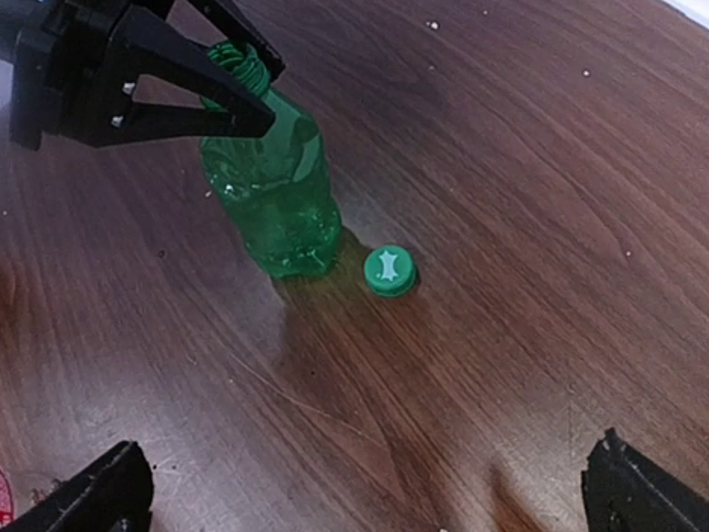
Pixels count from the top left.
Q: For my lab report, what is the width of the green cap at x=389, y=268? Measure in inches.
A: About 1.2 inches.
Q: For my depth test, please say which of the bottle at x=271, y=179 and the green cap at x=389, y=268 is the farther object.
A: The green cap.
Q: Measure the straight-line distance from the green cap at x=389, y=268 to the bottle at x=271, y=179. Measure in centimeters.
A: About 9.7 centimeters.
